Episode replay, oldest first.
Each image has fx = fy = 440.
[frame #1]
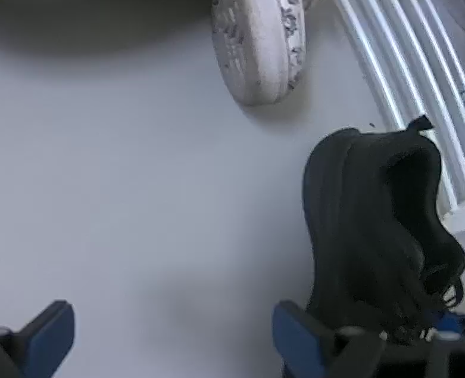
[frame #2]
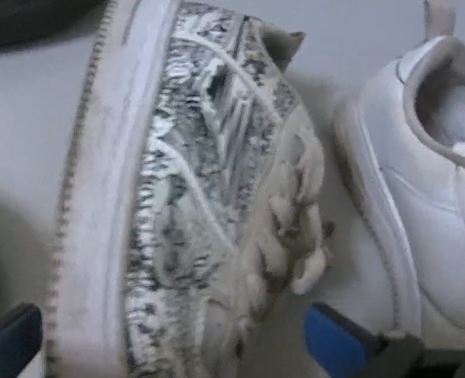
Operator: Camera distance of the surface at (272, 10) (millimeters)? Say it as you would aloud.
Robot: three hundred ninety-four millimetres
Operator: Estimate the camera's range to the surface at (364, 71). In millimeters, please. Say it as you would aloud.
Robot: three hundred eighty-three millimetres
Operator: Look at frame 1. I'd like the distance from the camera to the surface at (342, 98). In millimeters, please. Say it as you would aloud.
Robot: four hundred forty-seven millimetres
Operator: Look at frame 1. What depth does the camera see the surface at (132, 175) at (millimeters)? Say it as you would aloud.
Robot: two hundred ninety-eight millimetres
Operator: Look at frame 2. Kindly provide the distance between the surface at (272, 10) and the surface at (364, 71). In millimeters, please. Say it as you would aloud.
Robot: one hundred two millimetres
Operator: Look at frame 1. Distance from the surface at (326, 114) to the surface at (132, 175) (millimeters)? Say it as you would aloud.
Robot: two hundred sixteen millimetres
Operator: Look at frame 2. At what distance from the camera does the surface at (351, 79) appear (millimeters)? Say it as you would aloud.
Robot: three hundred seventy-five millimetres
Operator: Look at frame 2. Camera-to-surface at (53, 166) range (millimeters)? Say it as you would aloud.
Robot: two hundred eighty-four millimetres
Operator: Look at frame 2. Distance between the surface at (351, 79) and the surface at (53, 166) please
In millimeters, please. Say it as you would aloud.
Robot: two hundred fifty-nine millimetres
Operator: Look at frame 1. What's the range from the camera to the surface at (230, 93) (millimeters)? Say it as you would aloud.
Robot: three hundred sixty-three millimetres
